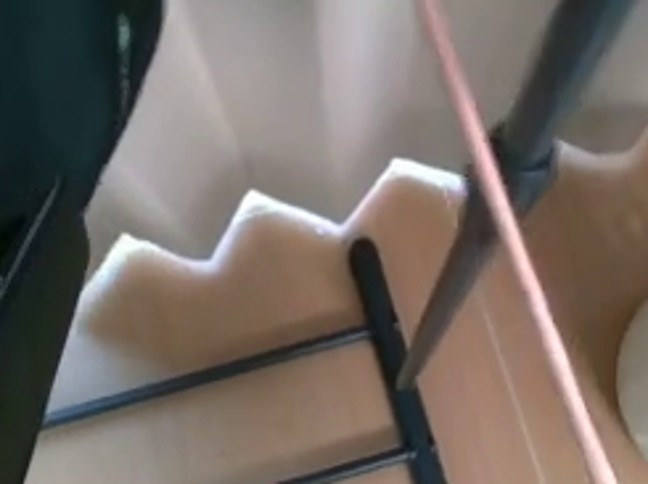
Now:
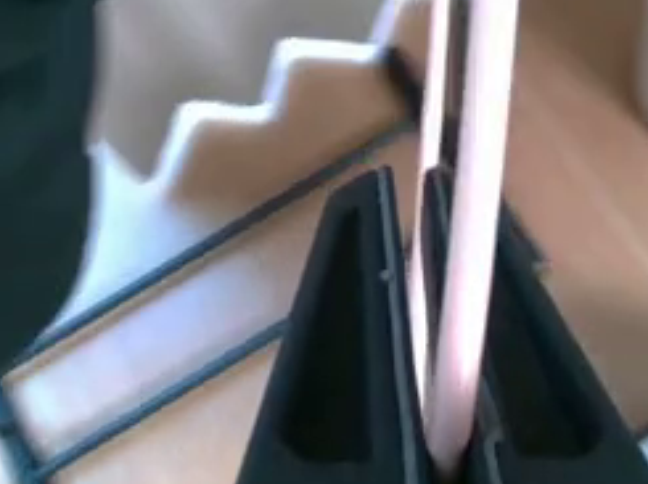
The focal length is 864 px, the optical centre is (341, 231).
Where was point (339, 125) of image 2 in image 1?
[282, 308]
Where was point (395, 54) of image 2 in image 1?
[361, 246]
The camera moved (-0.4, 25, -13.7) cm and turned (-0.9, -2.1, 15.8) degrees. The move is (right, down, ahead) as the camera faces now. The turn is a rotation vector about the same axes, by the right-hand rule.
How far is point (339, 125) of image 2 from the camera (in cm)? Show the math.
In image 1: (282, 308)
Lens distortion: small
Corrected for the turn = (282, 308) rotated by (0.9, 2.1, -15.8) degrees = (335, 303)
Disparity in y = 303 − 125 = 178 px
Pixels from centre = 303 − 231 = 72 px
Depth = (focal length × move down − pixels from centre × move ahead) / disparity = (864 × 25 − 72 × (-13.7)) / 178 = (21600 − (-986.4)) / 178 = 22586.4 / 178 = 126.9 cm
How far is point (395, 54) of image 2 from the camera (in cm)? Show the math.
In image 1: (361, 246)
Lens distortion: small
Corrected for the turn = (361, 246) rotated by (0.9, 2.1, -15.8) degrees = (394, 222)
Disparity in y = 222 − 54 = 168 px
Pixels from centre = 222 − 231 = -9 px
Depth = (focal length × move down − pixels from centre × move ahead) / disparity = (864 × 25 − (-9) × (-13.7)) / 168 = (21600 − 123.3) / 168 = 21476.7 / 168 = 127.8 cm
